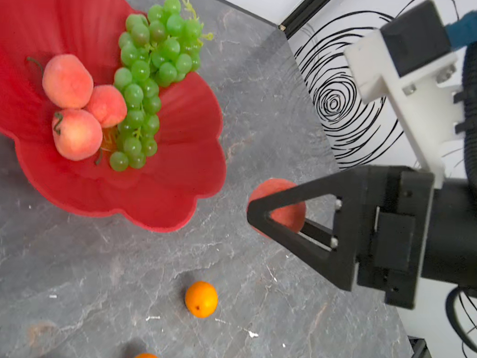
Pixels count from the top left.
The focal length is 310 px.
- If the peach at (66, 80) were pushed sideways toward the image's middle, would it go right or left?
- Right
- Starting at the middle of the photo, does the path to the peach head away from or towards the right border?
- Away from
